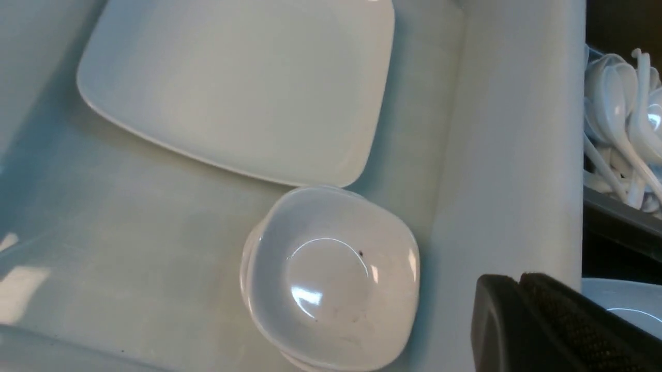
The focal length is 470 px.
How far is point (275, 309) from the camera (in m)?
0.322
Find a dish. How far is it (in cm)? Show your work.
Pixel: (242, 81)
Endpoints: (80, 93), (382, 93)
Size in pixels = 382 - 80 = 302 px
Real size: about 24.4 cm
Distance from the camera = focal length * real size / size in pixels = 470 * 24.4 / 302 = 38.0 cm
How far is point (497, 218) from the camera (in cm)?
33.6
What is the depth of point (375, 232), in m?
0.364
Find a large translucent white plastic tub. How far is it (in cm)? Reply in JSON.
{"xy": [130, 220], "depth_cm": 33.7}
